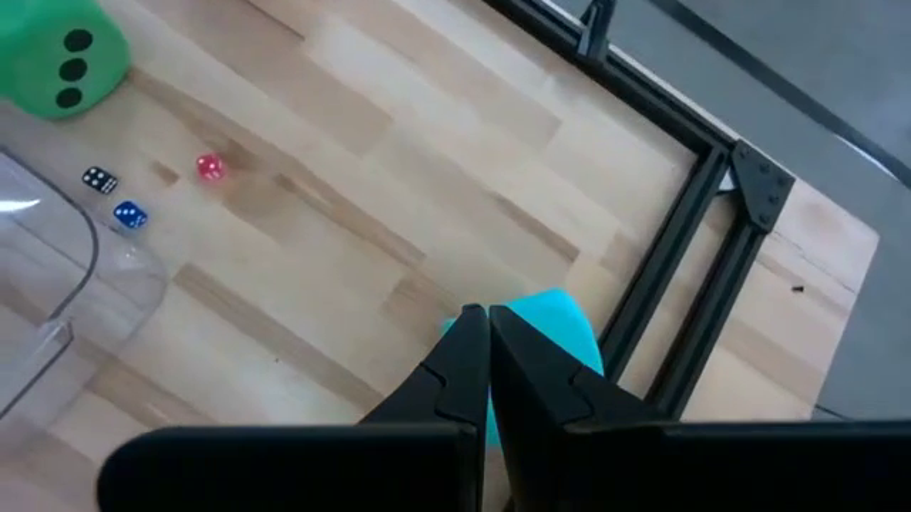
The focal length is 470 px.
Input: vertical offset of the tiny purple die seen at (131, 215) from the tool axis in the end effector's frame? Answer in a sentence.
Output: The up/down move of the end effector in its own frame that lines it up with the tiny purple die seen at (131, 215) is 2.8 centimetres down.
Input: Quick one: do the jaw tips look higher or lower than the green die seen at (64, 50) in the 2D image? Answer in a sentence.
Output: The jaw tips are lower in the 2D image.
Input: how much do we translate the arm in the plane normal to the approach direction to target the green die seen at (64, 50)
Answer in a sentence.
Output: Lining the jaws up with the green die seen at (64, 50) requires a translation of 25.0 centimetres left and 7.5 centimetres up.
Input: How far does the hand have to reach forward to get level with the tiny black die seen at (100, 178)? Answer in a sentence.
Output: The fingertips would draw even with the tiny black die seen at (100, 178) after a forward move of 21.8 centimetres.
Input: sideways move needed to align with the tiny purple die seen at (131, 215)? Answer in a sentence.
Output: Centering the tool tip on the tiny purple die seen at (131, 215) calls for a sideways translation of 22.8 centimetres left.
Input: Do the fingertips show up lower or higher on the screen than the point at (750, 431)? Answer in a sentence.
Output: In the camera image, the fingertips appear higher than the point at (750, 431).
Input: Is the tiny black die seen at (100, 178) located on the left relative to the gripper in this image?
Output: Yes.
